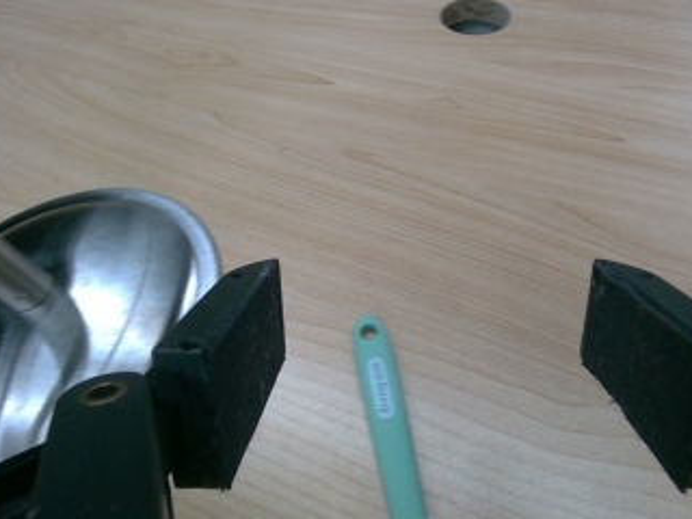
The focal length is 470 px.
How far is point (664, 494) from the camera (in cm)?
15.9
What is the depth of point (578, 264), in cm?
21.3
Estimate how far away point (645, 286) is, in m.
0.087
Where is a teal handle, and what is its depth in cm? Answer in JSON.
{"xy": [375, 360], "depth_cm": 18.7}
